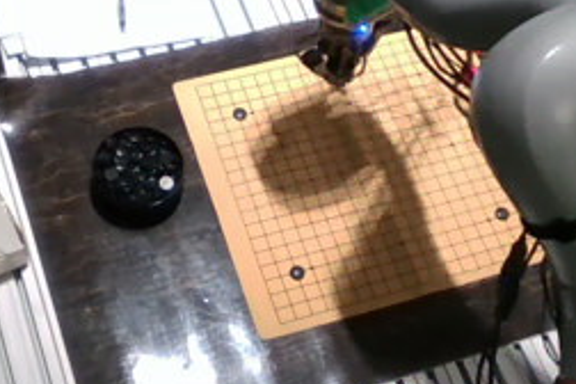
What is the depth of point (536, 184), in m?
0.879
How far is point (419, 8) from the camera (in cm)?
100.5
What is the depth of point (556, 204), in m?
0.885
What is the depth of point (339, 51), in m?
1.397
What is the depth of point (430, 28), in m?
1.012
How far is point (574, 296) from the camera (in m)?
0.949
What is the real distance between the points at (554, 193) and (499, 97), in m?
0.094
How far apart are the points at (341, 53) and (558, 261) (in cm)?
55.0
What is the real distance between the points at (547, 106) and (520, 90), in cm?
2.6
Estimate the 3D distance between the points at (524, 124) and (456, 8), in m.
0.178
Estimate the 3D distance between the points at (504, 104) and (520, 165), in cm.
5.5
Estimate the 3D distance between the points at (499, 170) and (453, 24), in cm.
17.0
